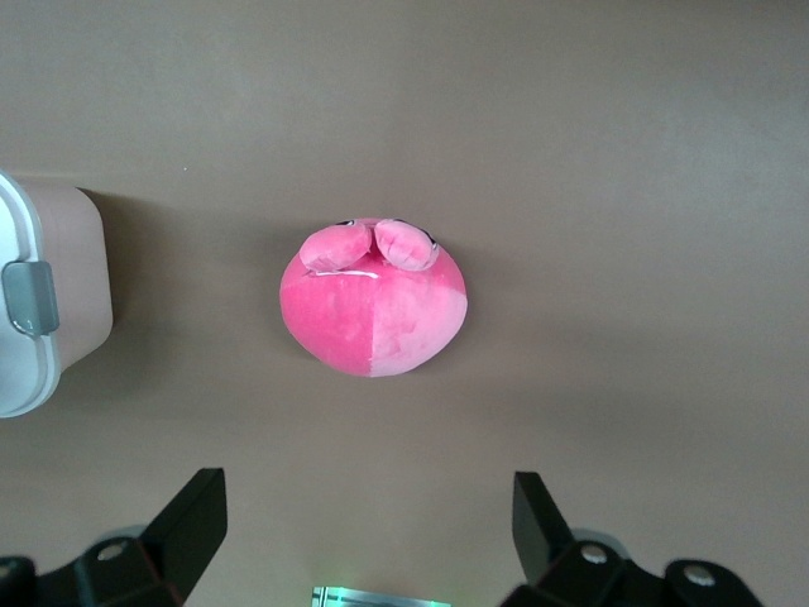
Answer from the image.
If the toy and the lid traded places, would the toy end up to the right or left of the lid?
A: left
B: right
A
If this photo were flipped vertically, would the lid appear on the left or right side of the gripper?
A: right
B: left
B
